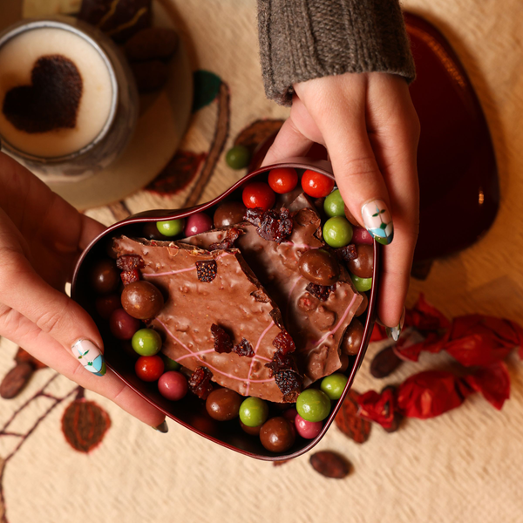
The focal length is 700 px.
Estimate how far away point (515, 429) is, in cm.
45.3
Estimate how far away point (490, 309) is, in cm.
46.5
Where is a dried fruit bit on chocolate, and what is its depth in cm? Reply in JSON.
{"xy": [271, 223], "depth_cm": 32.7}
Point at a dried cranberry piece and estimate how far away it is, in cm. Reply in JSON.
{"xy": [200, 382], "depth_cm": 35.0}
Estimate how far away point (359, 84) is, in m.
0.305
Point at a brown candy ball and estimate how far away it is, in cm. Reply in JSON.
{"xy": [142, 300], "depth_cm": 33.6}
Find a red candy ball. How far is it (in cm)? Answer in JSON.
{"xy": [316, 184], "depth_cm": 32.5}
